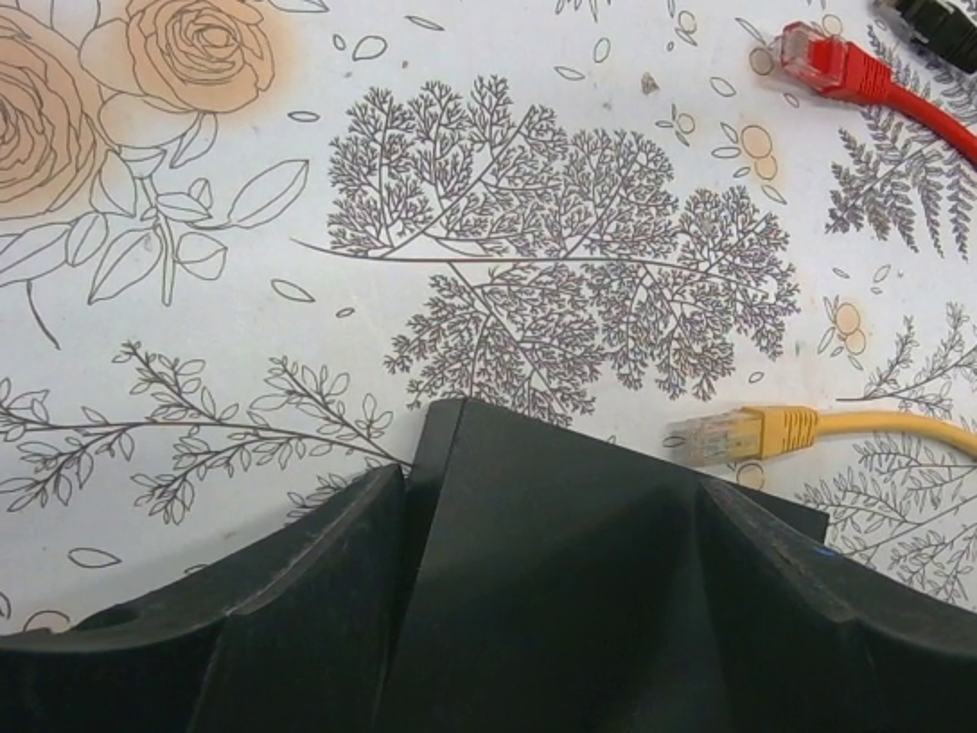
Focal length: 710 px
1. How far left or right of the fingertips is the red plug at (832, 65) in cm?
7.9 centimeters to the right
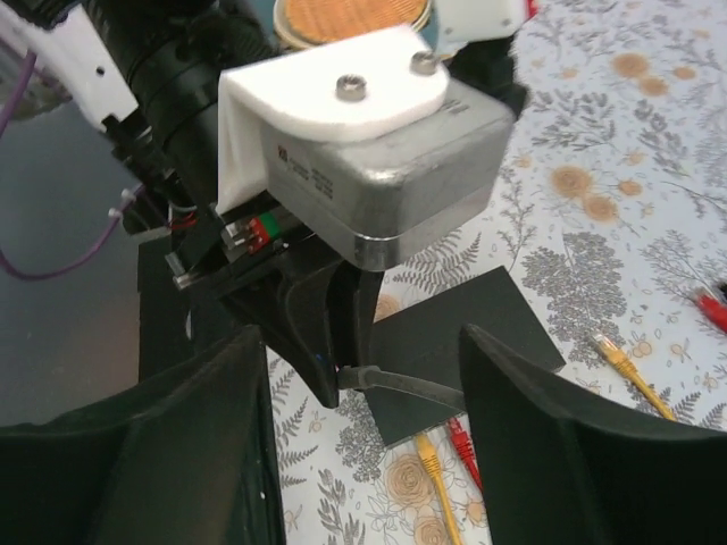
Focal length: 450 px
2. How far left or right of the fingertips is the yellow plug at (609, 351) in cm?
20.3 centimeters to the right
